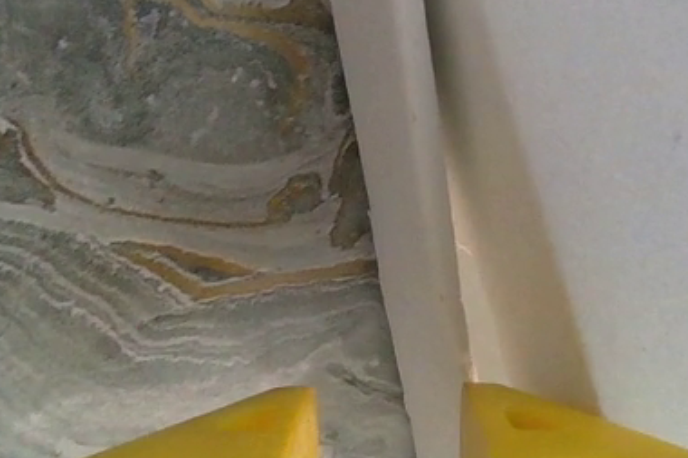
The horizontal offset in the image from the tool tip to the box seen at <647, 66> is 3 centimetres to the right.
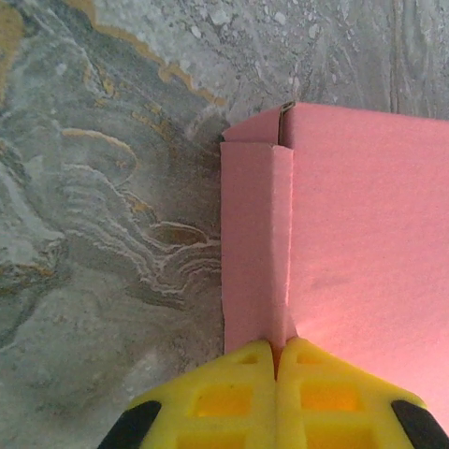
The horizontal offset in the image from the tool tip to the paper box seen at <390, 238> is 3 centimetres to the right.
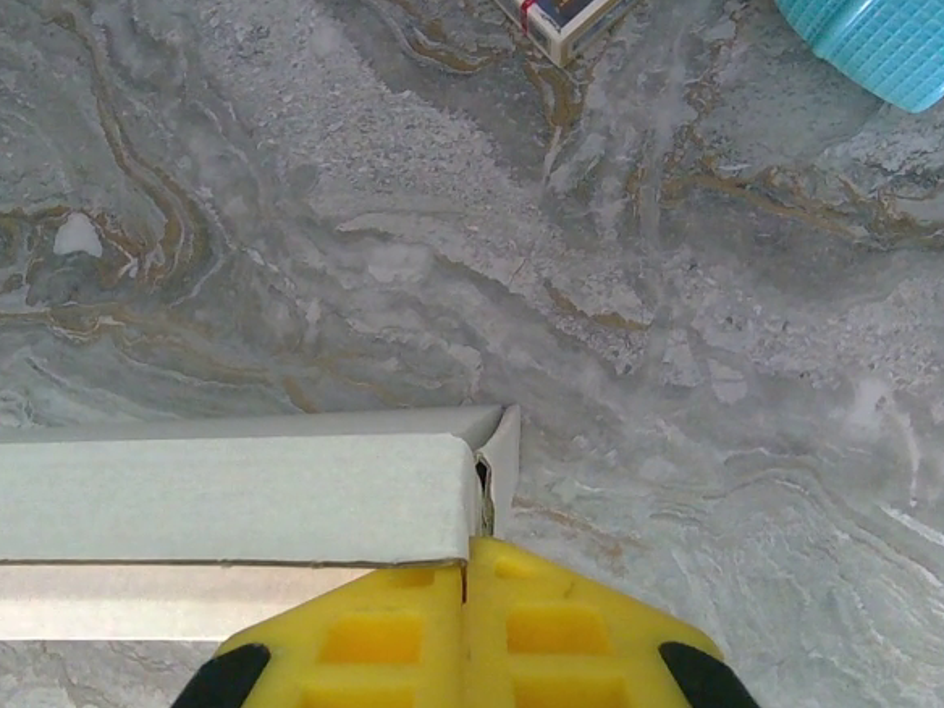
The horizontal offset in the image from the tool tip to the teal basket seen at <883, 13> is 12 centimetres to the right.
